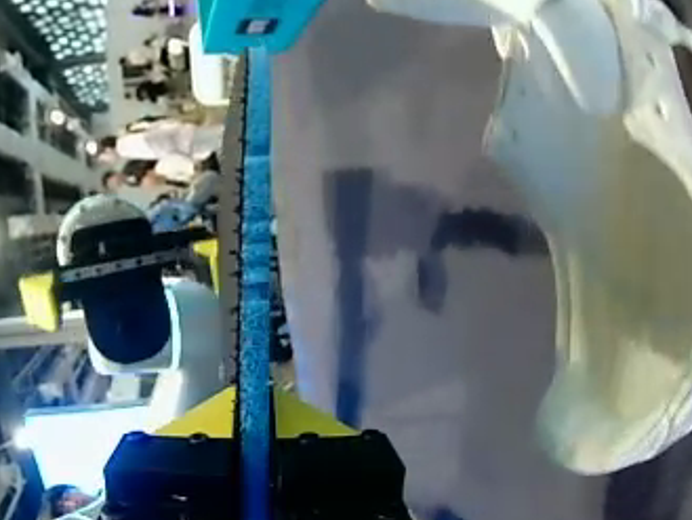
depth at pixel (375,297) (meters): 0.52
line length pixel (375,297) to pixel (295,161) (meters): 0.32
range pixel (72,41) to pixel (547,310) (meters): 8.23
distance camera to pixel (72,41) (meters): 5.85
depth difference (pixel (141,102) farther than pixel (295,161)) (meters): 5.24
